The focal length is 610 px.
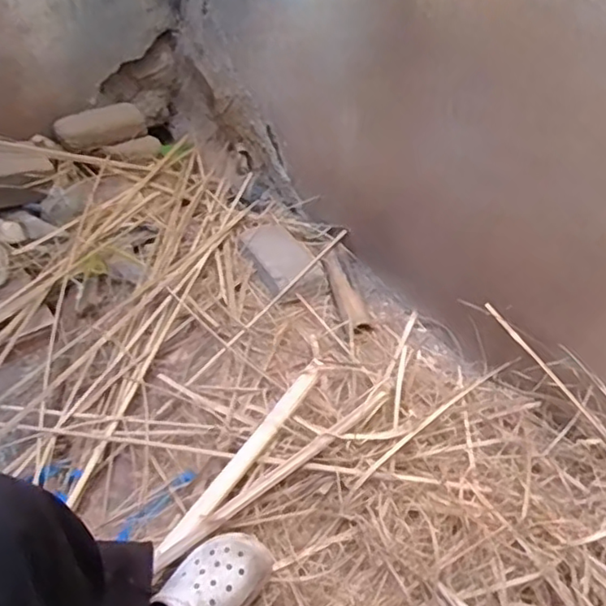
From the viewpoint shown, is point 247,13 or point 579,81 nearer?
point 579,81

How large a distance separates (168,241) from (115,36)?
0.517 meters

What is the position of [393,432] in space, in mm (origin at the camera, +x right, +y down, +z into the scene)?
(139, 197, 922)

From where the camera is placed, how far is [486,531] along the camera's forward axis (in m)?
0.828

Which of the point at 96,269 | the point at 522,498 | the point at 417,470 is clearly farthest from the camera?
the point at 96,269

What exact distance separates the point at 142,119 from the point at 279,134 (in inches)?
15.48

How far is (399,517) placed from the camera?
34.18 inches

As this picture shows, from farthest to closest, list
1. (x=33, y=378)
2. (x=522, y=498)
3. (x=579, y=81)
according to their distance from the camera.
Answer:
1. (x=33, y=378)
2. (x=522, y=498)
3. (x=579, y=81)

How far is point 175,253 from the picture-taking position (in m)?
1.317

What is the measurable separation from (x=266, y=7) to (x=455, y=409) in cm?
87.2

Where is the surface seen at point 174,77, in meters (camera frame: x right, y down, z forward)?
(-0.339, -0.599, 1.639)

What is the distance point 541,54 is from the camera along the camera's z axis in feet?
2.560

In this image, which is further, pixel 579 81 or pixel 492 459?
pixel 492 459

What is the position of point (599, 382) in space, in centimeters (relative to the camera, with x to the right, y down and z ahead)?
(43.0, 11.5, 85.4)

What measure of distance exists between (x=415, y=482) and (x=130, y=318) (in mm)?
595

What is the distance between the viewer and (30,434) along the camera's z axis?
968mm

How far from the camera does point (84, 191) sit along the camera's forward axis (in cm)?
140.3

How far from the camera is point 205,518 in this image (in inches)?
33.48

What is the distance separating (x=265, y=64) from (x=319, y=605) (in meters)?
1.053

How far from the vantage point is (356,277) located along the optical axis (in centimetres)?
131.0

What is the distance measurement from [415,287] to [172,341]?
495 mm

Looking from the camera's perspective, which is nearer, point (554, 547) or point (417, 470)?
point (554, 547)

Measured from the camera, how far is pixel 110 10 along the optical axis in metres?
1.384
